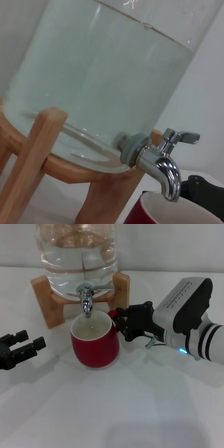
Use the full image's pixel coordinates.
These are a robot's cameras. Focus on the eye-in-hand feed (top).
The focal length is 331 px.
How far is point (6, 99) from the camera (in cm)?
31.7
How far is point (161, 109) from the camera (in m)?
0.30
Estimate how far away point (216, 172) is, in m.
0.87
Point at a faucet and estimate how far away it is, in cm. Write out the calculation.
Position in the image: (160, 161)
Endpoints: (117, 144), (176, 164)
Apparent size = √((176 − 117)² + (164 − 144)²) = 62 px
Actual size ≈ 5.0 cm
Distance = focal length × actual size ÷ apparent size = 331 × 5.0 ÷ 62 = 26.7 cm
